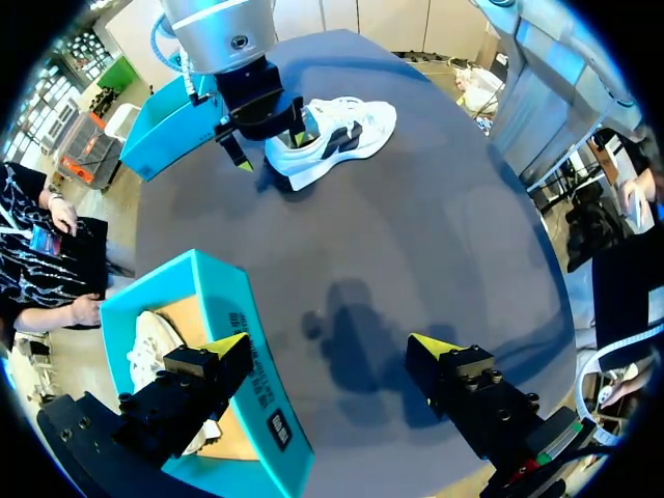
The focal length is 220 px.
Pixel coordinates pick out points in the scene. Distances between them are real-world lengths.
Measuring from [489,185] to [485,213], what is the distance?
7.8 cm

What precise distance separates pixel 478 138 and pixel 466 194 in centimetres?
20.2

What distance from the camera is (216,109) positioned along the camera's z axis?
458 mm

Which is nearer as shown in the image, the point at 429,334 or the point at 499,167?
the point at 429,334

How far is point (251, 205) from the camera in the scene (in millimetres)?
402

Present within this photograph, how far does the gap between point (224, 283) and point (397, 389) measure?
30.9cm

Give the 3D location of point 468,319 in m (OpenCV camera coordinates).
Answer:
(0.233, 0.110, 0.306)

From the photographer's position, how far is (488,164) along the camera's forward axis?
1.239 feet

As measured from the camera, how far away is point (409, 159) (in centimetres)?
39.6

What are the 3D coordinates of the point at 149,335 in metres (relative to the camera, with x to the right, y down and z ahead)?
(-0.329, 0.149, 0.279)

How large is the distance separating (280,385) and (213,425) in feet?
0.598

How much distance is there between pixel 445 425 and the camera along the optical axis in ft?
0.841

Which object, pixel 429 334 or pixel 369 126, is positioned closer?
pixel 429 334

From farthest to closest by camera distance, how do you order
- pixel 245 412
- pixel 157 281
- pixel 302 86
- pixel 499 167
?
pixel 302 86 → pixel 499 167 → pixel 157 281 → pixel 245 412

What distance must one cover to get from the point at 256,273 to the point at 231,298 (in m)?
0.086

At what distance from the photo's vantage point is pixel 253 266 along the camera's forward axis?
0.368 m

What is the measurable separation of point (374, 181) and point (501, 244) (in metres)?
0.283

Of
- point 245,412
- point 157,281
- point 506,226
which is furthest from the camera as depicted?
point 506,226

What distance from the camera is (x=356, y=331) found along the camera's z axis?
0.323 m

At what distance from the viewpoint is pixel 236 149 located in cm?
28.0

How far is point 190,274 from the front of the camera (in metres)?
0.275

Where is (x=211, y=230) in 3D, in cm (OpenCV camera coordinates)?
(-24.2, -4.7, 39.8)

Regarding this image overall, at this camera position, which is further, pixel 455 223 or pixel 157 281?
pixel 455 223
